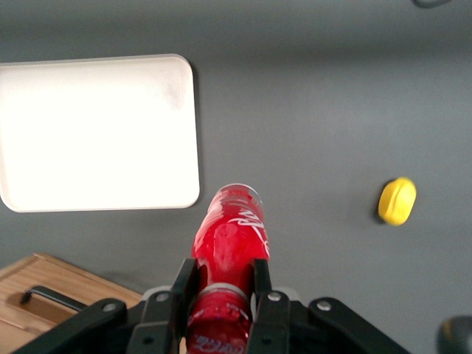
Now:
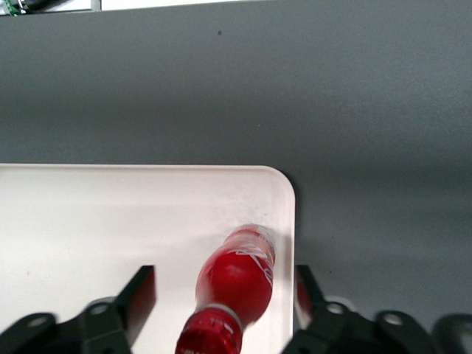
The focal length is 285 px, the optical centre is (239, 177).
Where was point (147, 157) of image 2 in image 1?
[101, 56]
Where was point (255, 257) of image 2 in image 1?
moved
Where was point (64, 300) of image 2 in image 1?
[58, 152]
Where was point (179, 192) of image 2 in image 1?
[123, 77]
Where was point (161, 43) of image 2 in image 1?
out of view
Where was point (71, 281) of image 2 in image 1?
[61, 140]
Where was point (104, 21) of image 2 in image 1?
out of view
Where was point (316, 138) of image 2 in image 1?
[204, 37]
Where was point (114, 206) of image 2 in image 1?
[83, 89]
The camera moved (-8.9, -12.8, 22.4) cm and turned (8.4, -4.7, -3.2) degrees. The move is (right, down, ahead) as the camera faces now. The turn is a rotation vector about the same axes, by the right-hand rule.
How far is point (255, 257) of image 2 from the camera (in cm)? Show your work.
Same point in image 1: it moved, so can't triangulate
Depth by eye ≈ 19.4 cm
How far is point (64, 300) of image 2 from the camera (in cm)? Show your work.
Same point in image 1: (58, 152)
Lens distortion: small
Without the rotation = (58, 152) rotated by (-8.4, 4.7, 3.2) degrees = (90, 185)
Parallax in y = 185 - 300 = -115 px
Pixels from centre = 185 - 177 = 8 px
Depth = (focal length * move down - pixels from centre * move ahead) / parallax = (285 * (-12.8) - 8 * 22.4) / (-115) = (-3648 - 179.2) / (-115) = -3827.2 / (-115) = 33.3 cm
